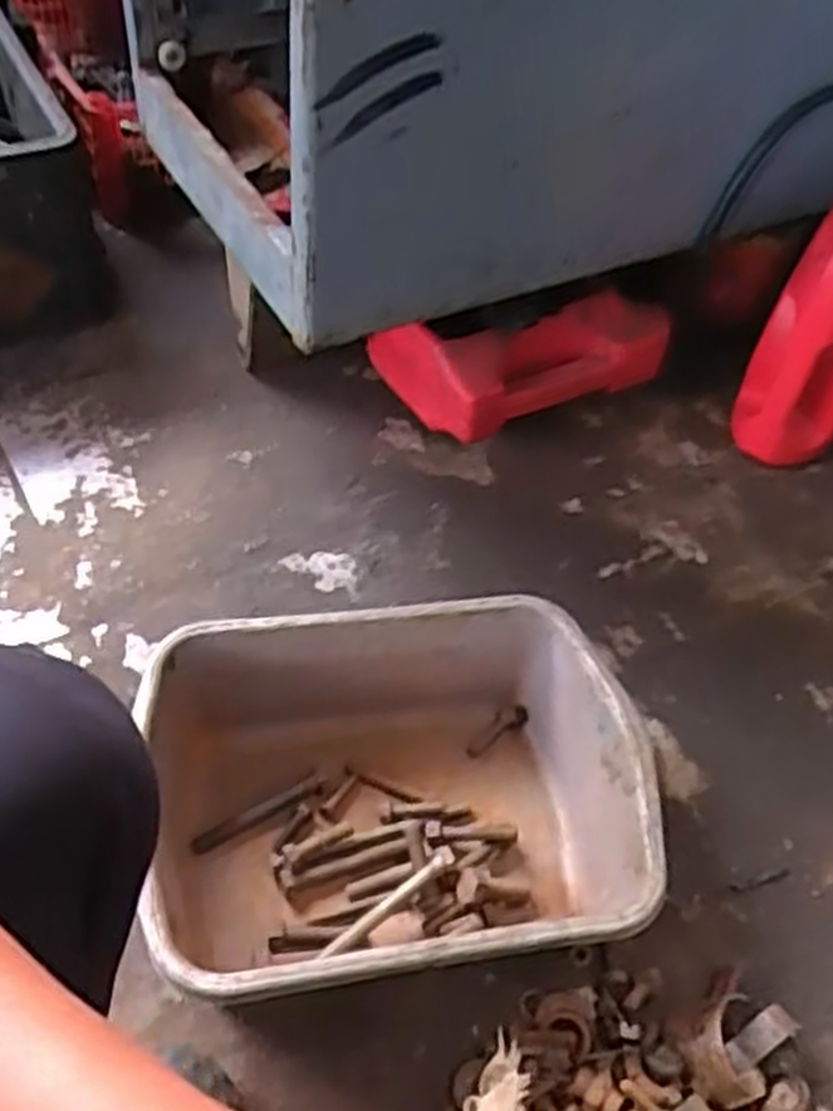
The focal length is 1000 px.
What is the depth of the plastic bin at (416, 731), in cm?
72.2
